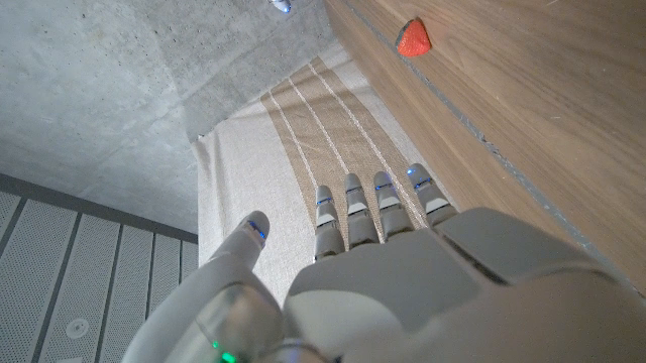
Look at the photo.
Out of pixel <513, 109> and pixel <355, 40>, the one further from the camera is pixel <355, 40>.
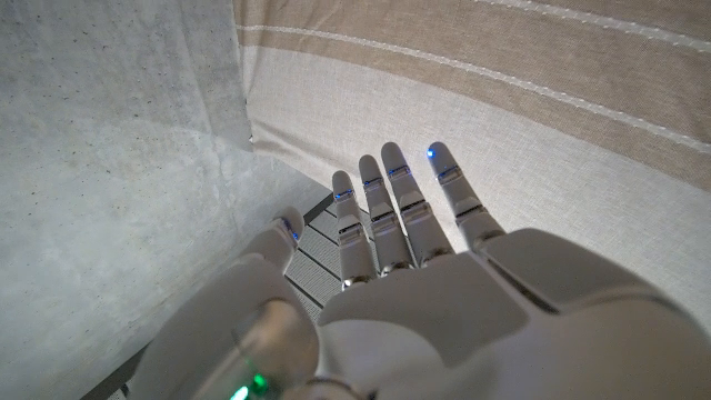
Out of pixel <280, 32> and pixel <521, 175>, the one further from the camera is pixel <280, 32>.
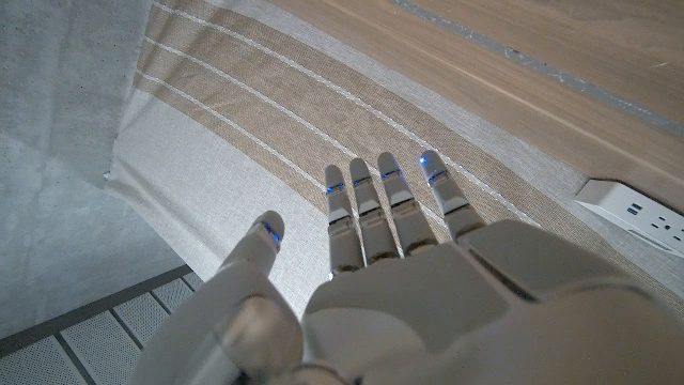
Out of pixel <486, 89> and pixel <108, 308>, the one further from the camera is pixel <108, 308>.
